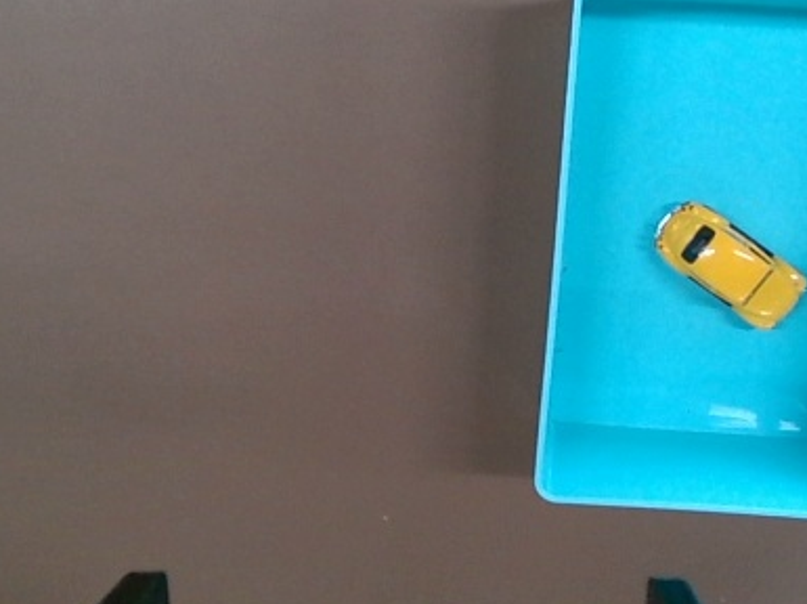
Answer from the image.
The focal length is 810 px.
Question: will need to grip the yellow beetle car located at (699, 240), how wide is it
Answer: The width across the yellow beetle car located at (699, 240) works out to 4.6 centimetres.

